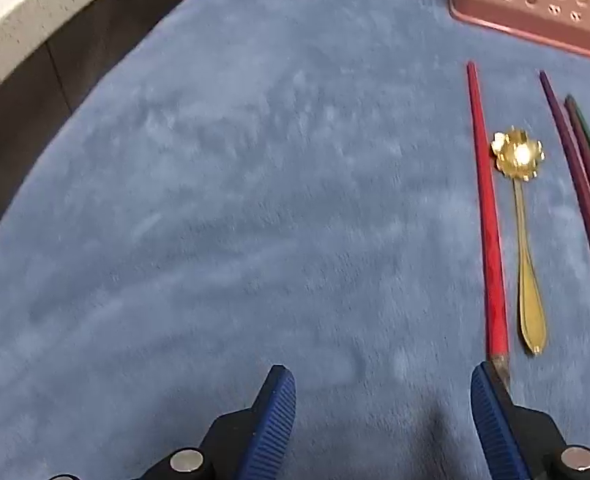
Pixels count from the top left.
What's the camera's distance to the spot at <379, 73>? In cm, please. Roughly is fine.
Maybe 26 cm.
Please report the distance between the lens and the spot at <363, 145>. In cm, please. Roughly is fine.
22 cm or so.
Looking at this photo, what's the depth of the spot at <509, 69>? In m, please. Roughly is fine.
Somewhere near 0.26 m.
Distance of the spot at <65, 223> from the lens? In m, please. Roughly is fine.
Looks like 0.21 m.
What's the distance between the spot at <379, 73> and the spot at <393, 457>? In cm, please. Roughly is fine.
My estimate is 22 cm.
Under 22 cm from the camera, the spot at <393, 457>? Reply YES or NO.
YES
